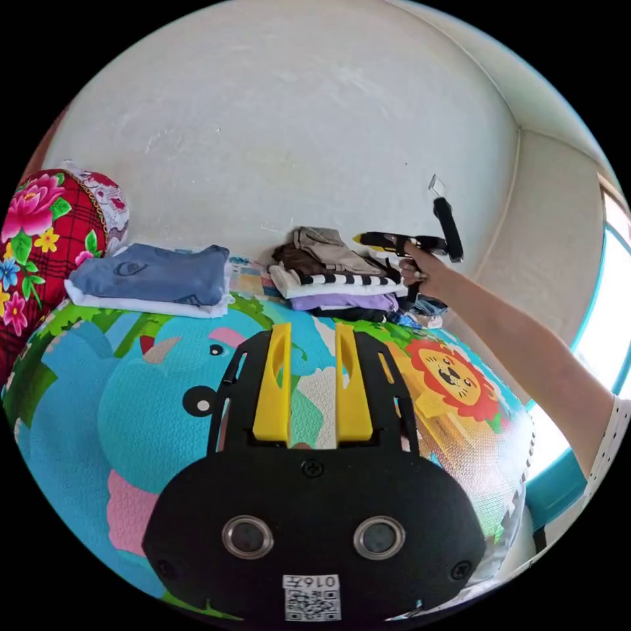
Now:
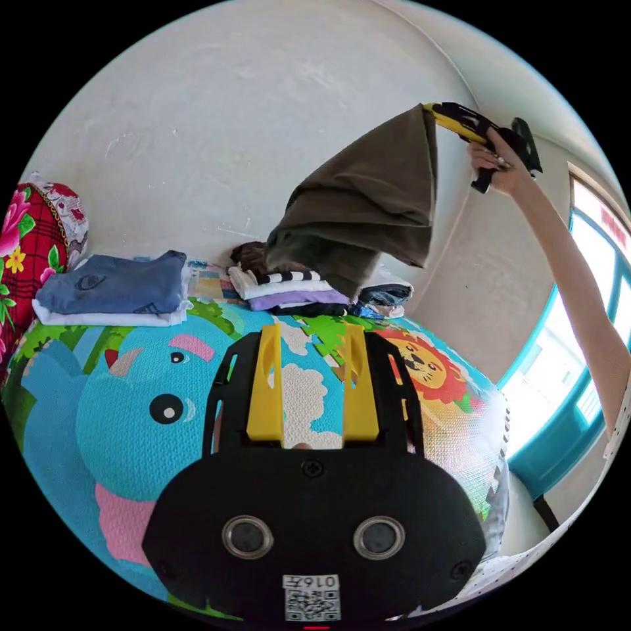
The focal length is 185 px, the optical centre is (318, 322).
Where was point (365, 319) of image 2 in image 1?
[403, 327]
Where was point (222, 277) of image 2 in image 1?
[263, 274]
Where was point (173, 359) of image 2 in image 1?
[212, 351]
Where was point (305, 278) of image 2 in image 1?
[348, 281]
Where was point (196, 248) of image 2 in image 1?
[239, 245]
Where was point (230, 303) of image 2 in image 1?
[271, 300]
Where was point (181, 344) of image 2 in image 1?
[221, 337]
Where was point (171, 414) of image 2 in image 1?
[206, 407]
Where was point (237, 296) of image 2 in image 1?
[278, 295]
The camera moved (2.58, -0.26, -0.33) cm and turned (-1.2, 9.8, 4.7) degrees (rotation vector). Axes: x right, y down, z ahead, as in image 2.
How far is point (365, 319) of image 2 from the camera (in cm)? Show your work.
Match in image 1: (403, 327)
Lens distortion: small
Without the rotation = (403, 327) rotated by (1.2, -9.8, -4.7) degrees = (367, 318)
Shift in x = 367 − 365 = 2 px, too small to triangulate
Estimated depth ≈ 80.0 cm
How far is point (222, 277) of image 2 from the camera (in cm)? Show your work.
Match in image 1: (263, 274)
Lens distortion: too large to triangulate
Estimated depth ≈ 67.4 cm
